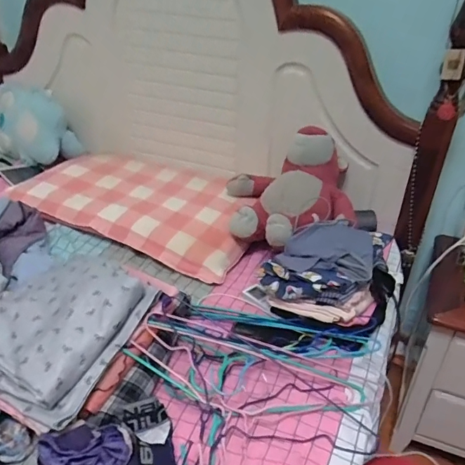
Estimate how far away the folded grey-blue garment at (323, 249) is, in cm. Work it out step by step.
Endpoints: (274, 258), (372, 274)
Physical size ≈ 20.5 cm
Size in the image = √((372 - 274)² + (274 - 258)²) = 99 px
Focal length ≈ 440 px
Depth = focal length × physical size / size in the image = 440 × 20.5 / 99 = 91.1 cm
